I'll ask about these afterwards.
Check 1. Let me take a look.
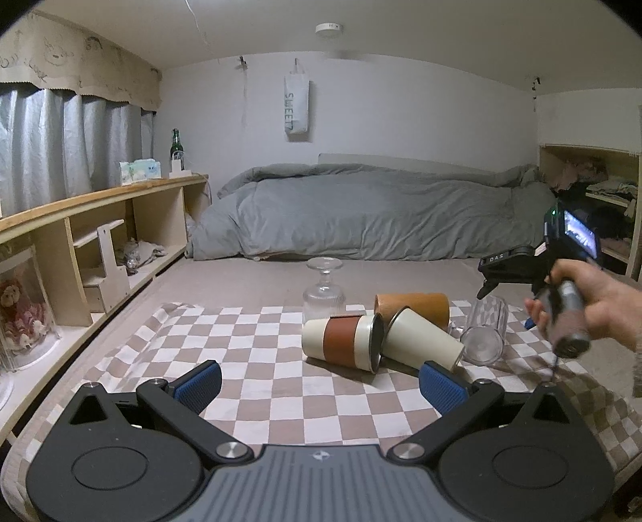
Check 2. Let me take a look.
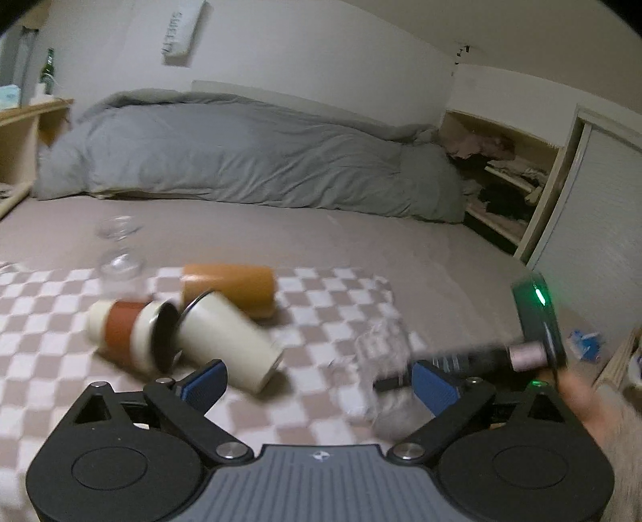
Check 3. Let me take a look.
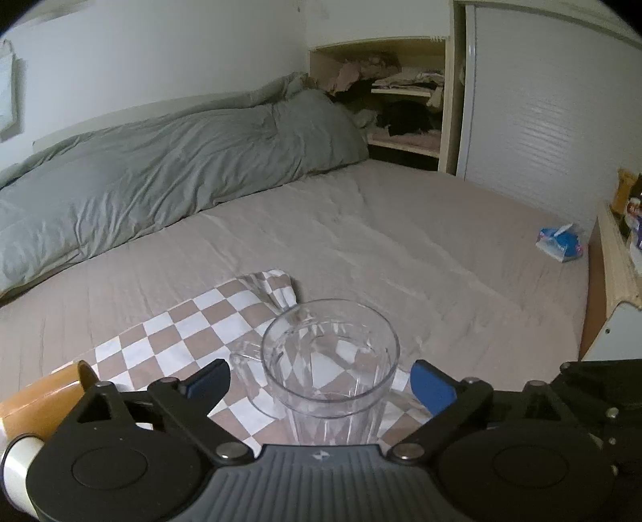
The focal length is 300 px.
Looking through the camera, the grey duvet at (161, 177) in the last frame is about 81.2 cm away.
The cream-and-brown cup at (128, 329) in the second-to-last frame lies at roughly 25.0 cm from the camera.
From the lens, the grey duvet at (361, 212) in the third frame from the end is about 114.8 cm away.
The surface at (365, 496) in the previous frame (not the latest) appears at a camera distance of 4.7 cm.
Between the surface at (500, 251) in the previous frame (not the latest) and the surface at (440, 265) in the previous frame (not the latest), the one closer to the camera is the surface at (440, 265) in the previous frame (not the latest).
